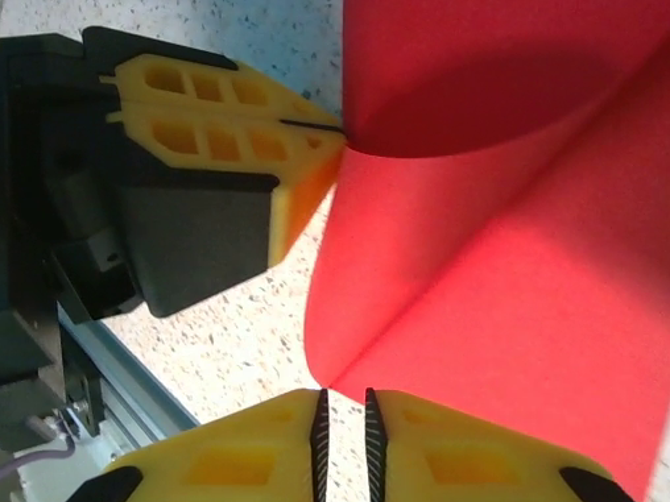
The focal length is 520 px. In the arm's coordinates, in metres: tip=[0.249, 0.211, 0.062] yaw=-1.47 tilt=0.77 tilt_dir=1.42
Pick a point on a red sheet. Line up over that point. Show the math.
Red sheet: pixel (550, 66)
Going straight down, the gripper lands at: (498, 311)
Gap right in the picture ≈ 0.008 m
Gap up in the picture ≈ 0.060 m
Picture right, in the arm's axes = (cos(yaw), sin(yaw)) = (cos(-1.47), sin(-1.47)) = (0.101, -0.995)
Picture up, in the arm's axes = (-sin(yaw), cos(yaw)) = (0.995, 0.101)
Move = gap right × picture right + gap up × picture up = 0.008 × (0.101, -0.995) + 0.060 × (0.995, 0.101) = (0.061, -0.002) m
Target = tip + move = (0.249, 0.211) + (0.061, -0.002) = (0.310, 0.209) m
Length of the move = √(0.061² + (-0.002)²) = 0.061 m
Lined up to begin with (within 0.02 m)? 0.061 ≥ 0.02, so no
